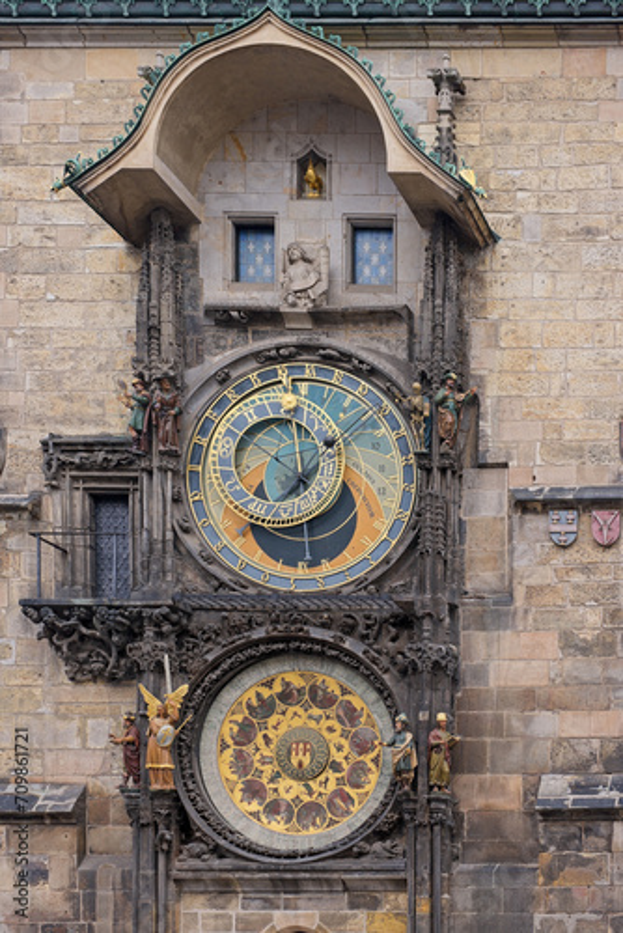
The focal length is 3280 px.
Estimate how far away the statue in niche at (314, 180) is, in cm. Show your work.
Edge pixels: (310, 156), (313, 198)
Real span ≈ 32.2 cm
Apparent span = √((313 − 310)² + (198 − 156)²) = 42 px
Distance from the camera = focal length × real span ÷ apparent span = 3280 × 32.2 ÷ 42 = 2514.7 cm
